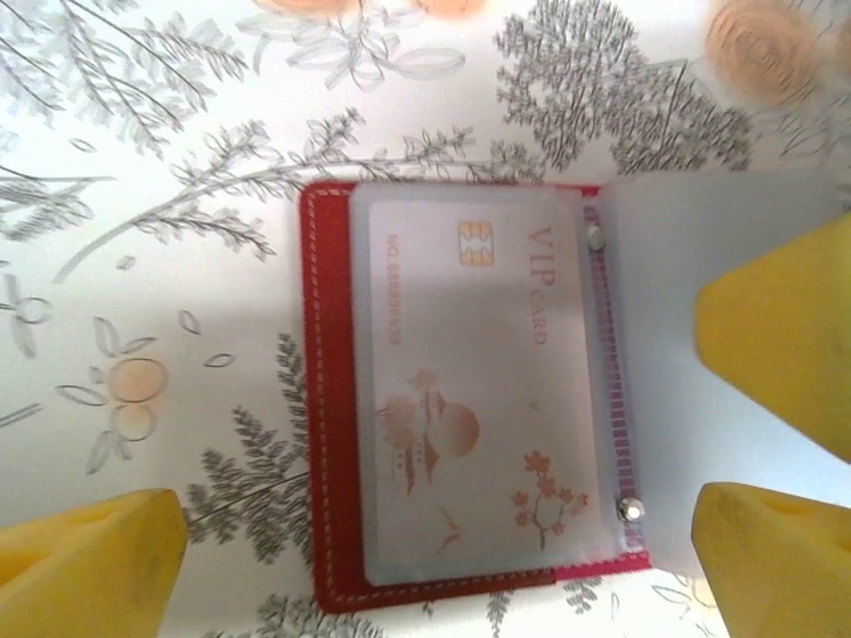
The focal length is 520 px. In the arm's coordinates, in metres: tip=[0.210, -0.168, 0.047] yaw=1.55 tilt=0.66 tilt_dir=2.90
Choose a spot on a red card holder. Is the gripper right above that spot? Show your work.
Red card holder: at (329, 398)
Going straight down, the gripper lands at: (418, 489)
Gap right in the picture ≈ -0.021 m
Gap up in the picture ≈ 0.022 m
Picture right, in the arm's axes = (cos(yaw), sin(yaw)) = (cos(1.55), sin(1.55)) = (0.021, 1.000)
Picture up, in the arm's axes = (-sin(yaw), cos(yaw)) = (-1.000, 0.021)
Move = gap right · picture right + gap up · picture up = -0.021 · (0.021, 1.000) + 0.022 · (-1.000, 0.021) = (-0.022, -0.021) m
New position = tip + move = (0.210, -0.168) + (-0.022, -0.021) = (0.188, -0.189) m
Distance to move = √((-0.022)² + (-0.021)²) = 0.030 m
Lined up (within 0.02 m)? 0.030 ≥ 0.02, so no
